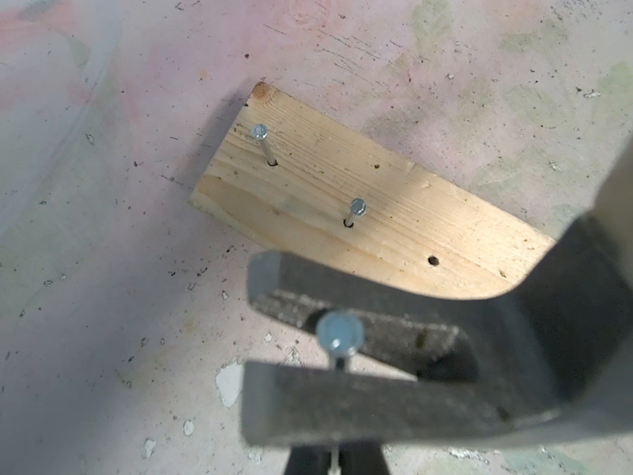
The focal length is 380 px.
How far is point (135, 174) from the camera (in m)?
0.24
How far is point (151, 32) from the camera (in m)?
0.27
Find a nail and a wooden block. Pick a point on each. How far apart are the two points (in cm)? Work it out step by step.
Nail: at (258, 133), depth ≈ 21.0 cm
Wooden block: at (434, 241), depth ≈ 20.1 cm
Gap in the image plane ≈ 11.0 cm
Depth gap = 21.0 - 20.1 = 0.9 cm
Straight-line distance = √(gap in the image plane² + depth gap²) = √(11.0² + 0.9²) = 11.0 cm
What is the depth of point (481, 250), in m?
0.20
